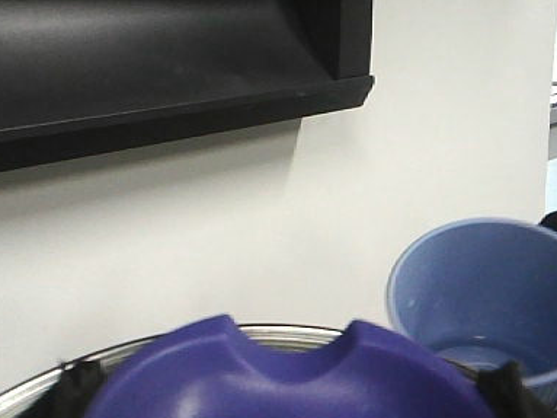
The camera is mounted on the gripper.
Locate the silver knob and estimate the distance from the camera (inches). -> This image doesn't seem to have a silver knob in it.
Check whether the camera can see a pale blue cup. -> Yes.
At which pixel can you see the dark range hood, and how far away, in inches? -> (74, 25), 16.0 inches
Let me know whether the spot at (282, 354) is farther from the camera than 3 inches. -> Yes.
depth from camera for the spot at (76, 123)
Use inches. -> About 15.0 inches from the camera.
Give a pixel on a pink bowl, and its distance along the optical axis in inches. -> I'd need a view that shows the pink bowl, and this one doesn't.
